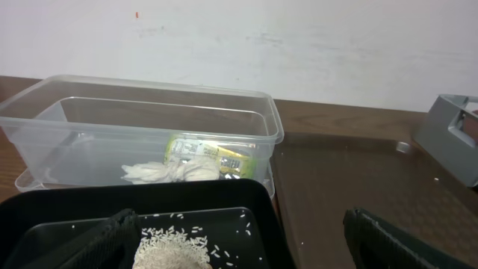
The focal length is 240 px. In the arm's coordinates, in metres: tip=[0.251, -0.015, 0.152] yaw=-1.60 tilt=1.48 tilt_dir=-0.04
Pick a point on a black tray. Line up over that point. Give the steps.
Black tray: at (47, 216)
Where the gripper would land: below the picture
Offset right in the picture ≈ -0.191 m
Offset up in the picture ≈ 0.111 m
Picture right, in the arm's axes = (cos(yaw), sin(yaw)) = (cos(-1.60), sin(-1.60)) = (-0.029, -1.000)
Picture up, in the arm's axes = (-sin(yaw), cos(yaw)) = (1.000, -0.029)
Move = offset right × picture right + offset up × picture up = -0.191 × (-0.029, -1.000) + 0.111 × (1.000, -0.029) = (0.117, 0.188) m
New position = tip + move = (0.251, -0.015) + (0.117, 0.188) = (0.368, 0.173) m
Distance to move = √(0.117² + 0.188²) = 0.221 m
Already lined up (within 0.02 m)? 0.221 ≥ 0.02, so no
